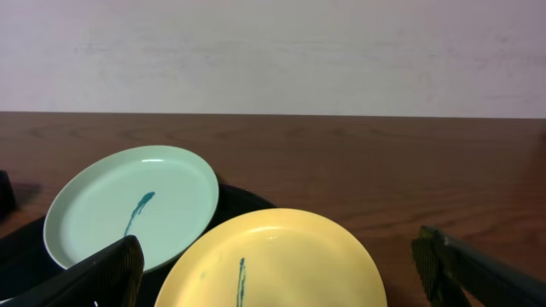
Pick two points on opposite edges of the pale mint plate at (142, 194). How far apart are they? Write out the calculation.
Actual span: about 18.1 cm
Edges: (52, 204), (214, 211)
Span in the image = sqrt((214 - 52)^2 + (211 - 204)^2) = 162 px
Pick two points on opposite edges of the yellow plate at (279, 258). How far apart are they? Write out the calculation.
Actual span: about 17.3 cm
Edges: (181, 257), (370, 257)
Span in the image = 370 - 181 = 189 px
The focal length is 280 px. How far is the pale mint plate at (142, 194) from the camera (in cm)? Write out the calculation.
Distance = focal length * actual span / span in the image = 280 * 18.1 / 162 = 31.3 cm
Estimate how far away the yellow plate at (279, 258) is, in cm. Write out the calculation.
Distance = focal length * actual span / span in the image = 280 * 17.3 / 189 = 25.6 cm
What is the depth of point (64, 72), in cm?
59.4
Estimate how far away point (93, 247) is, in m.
0.281
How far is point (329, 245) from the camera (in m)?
0.268
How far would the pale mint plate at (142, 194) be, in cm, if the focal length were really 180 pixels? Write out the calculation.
Distance = focal length * actual span / span in the image = 180 * 18.1 / 162 = 20.1 cm
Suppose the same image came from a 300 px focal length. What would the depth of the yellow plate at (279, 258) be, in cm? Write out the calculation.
Distance = focal length * actual span / span in the image = 300 * 17.3 / 189 = 27.5 cm
